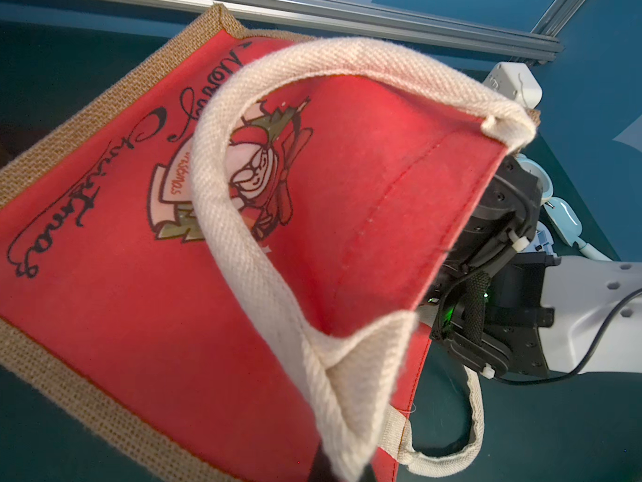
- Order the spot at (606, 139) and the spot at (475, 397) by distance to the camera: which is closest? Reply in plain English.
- Weighing the spot at (606, 139) against the spot at (475, 397) for camera distance, the nearer is the spot at (475, 397).
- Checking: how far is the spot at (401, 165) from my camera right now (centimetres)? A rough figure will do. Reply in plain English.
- The distance between the lens and the spot at (401, 165) is 10cm.
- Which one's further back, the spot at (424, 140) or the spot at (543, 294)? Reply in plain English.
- Comparing the spot at (424, 140) with the spot at (543, 294), the object at greater depth is the spot at (543, 294).
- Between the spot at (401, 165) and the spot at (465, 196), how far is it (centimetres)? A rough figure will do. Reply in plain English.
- The spot at (401, 165) lies at a distance from the spot at (465, 196) of about 2cm.
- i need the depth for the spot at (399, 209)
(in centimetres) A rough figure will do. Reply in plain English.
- Measured from the camera, the spot at (399, 209) is 10cm away.
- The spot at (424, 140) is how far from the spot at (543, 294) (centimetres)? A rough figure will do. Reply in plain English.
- In the real scene, the spot at (543, 294) and the spot at (424, 140) are separated by 16cm, point to point.
